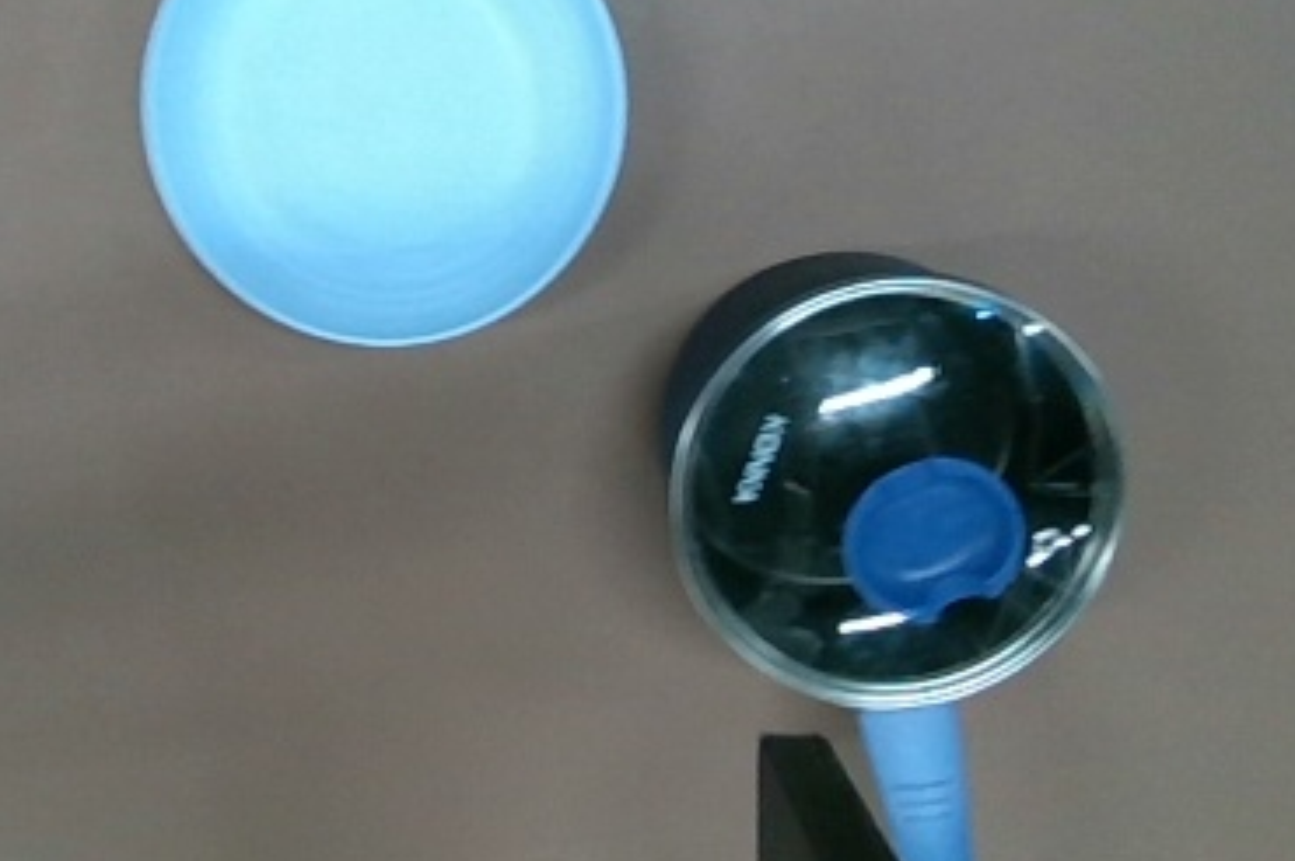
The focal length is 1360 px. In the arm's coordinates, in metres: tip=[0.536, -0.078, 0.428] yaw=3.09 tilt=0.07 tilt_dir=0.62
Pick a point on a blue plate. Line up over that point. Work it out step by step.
Blue plate: pixel (383, 54)
Spot straight below the gripper: (472, 251)
Gap right in the image ~ -0.037 m
Gap up in the image ~ 0.084 m
Image right, in the arm's axes = (cos(yaw), sin(yaw)) = (cos(3.09), sin(3.09)) = (-0.999, 0.052)
Image up, in the arm's axes = (-sin(yaw), cos(yaw)) = (-0.052, -0.999)
Move = gap right * image right + gap up * image up = -0.037 * (-0.999, 0.052) + 0.084 * (-0.052, -0.999) = (0.033, -0.086) m
New position = tip + move = (0.536, -0.078) + (0.033, -0.086) = (0.569, -0.164) m
Distance to move = sqrt(0.033**2 + (-0.086)**2) = 0.092 m
Lined up before moving (within 0.02 m)? 0.092 >= 0.02, so no
